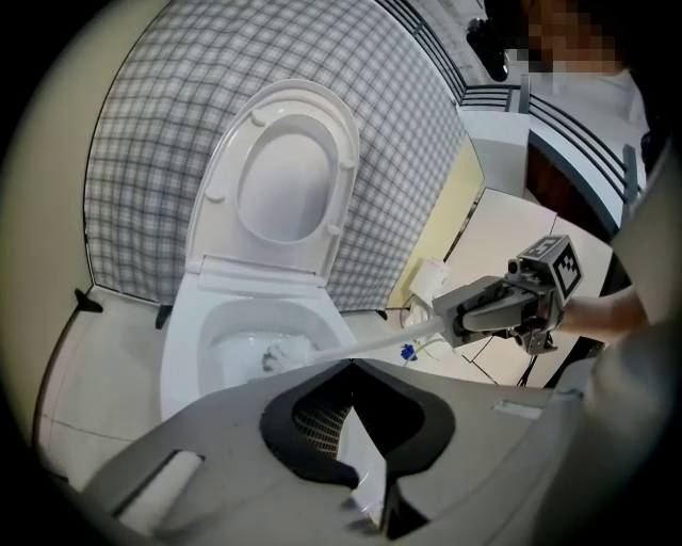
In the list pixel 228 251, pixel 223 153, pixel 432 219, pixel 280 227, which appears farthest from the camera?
pixel 432 219

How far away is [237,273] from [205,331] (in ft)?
0.491

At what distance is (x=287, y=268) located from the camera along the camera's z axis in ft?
1.398

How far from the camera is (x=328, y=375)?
81mm

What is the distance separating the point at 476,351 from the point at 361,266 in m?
1.493

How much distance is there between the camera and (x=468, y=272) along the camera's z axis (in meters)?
1.496

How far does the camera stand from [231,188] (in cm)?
27.1

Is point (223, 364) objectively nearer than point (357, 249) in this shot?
Yes

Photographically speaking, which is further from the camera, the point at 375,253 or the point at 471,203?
the point at 471,203

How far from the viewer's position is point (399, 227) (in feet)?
3.302

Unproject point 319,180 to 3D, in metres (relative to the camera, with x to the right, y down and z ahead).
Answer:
(-0.071, -0.272, 0.423)

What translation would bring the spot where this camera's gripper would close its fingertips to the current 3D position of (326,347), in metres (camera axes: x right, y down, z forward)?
(-0.048, 0.117, 0.251)

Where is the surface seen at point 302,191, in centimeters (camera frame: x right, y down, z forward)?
(-11.6, -23.3, 41.2)

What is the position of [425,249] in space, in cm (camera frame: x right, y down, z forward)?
(72.2, -23.0, 132.5)

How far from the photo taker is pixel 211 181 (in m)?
0.242

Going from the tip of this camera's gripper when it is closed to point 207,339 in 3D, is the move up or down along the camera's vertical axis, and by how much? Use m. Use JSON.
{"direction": "down", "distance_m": 0.064}

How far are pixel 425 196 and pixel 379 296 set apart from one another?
836mm

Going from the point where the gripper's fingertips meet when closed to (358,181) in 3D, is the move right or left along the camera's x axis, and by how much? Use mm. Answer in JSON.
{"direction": "right", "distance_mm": 62}

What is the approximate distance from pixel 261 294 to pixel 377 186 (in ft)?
2.473

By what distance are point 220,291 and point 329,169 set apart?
41.6 centimetres

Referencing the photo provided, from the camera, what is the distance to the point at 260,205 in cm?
36.5

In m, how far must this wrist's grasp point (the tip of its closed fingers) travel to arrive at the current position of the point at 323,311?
0.303

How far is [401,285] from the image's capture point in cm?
140.5

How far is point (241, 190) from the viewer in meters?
0.319

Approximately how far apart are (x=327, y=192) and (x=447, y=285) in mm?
1759

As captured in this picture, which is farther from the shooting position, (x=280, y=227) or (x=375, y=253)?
(x=375, y=253)

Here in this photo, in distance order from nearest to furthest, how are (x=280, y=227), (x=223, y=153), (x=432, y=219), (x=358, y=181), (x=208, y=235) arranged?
1. (x=223, y=153)
2. (x=208, y=235)
3. (x=280, y=227)
4. (x=358, y=181)
5. (x=432, y=219)
